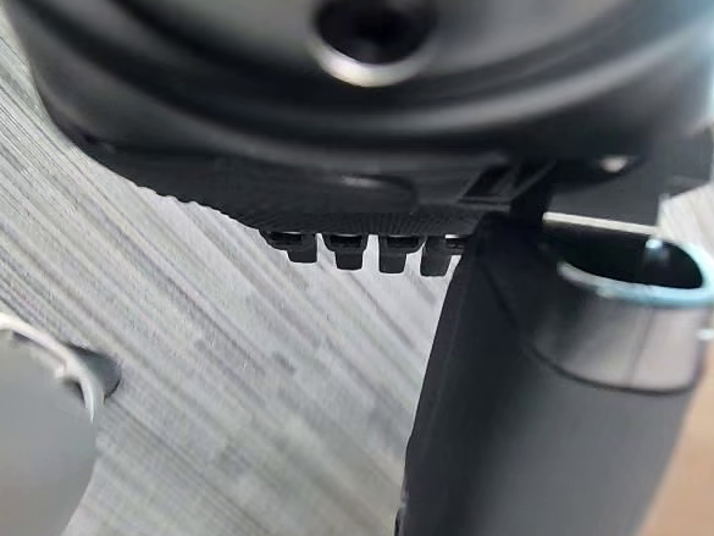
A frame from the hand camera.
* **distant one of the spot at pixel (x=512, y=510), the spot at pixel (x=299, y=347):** the spot at pixel (x=299, y=347)
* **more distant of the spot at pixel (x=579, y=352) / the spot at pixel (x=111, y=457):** the spot at pixel (x=111, y=457)
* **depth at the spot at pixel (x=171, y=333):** 21.9 in
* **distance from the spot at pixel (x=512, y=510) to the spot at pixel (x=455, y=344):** 1.0 in
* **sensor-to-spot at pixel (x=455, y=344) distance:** 2.4 in
